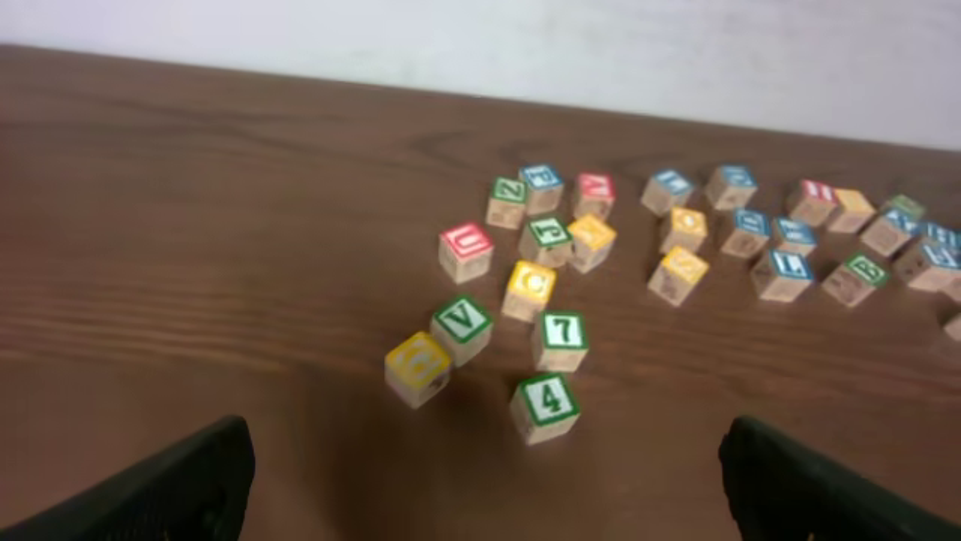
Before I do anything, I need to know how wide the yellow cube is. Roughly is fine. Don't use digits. Four centimetres
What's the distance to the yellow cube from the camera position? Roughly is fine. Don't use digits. Thirty centimetres
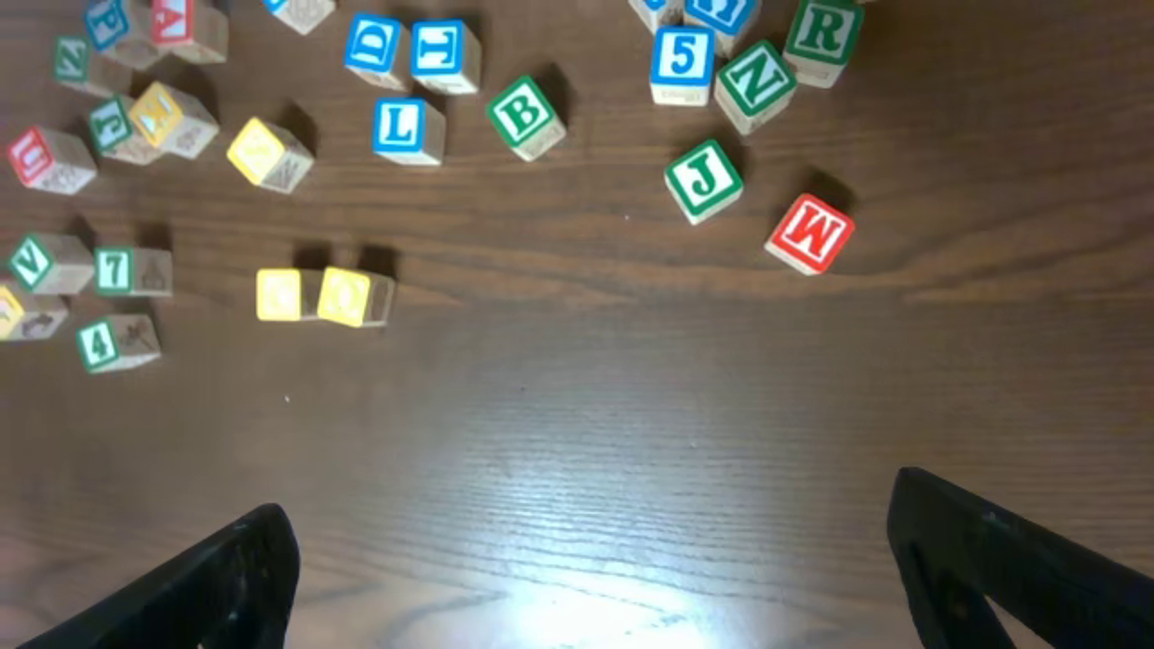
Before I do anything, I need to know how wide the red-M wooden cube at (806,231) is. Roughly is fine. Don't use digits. Three centimetres
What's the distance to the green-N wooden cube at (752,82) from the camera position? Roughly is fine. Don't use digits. Twenty-nine centimetres
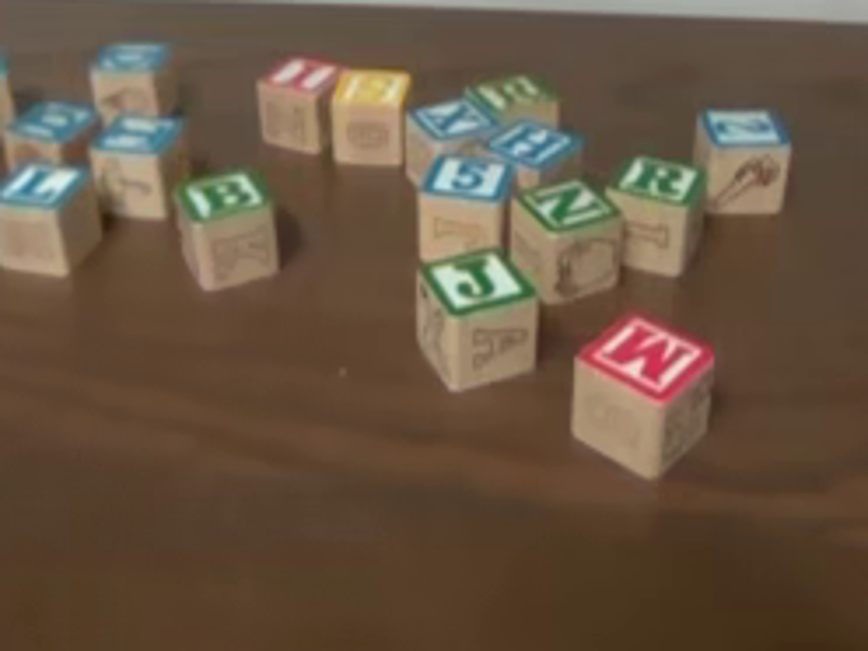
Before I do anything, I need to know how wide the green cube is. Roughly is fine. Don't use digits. Four centimetres
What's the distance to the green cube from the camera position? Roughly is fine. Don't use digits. Thirty-five centimetres
